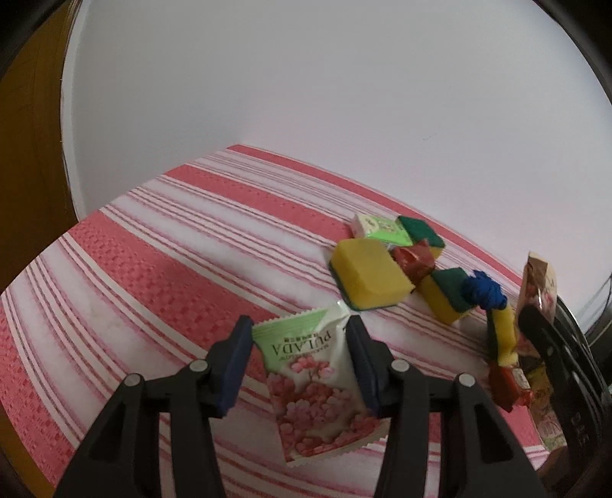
Taking 0.2 m as the threshold, is point column 151, row 94 beyond it from the camera?
[1] No [2] Yes

[2] Yes

Taking 0.2 m as the threshold, is point column 197, row 169 beyond it from the camera?
[1] No [2] Yes

[2] Yes

Taking 0.2 m as the threshold, is point column 175, row 278 beyond it from the camera?
[1] No [2] Yes

[1] No

Taking 0.4 m as the threshold, is point column 259, row 253 beyond it from the camera?
[1] Yes [2] No

[2] No

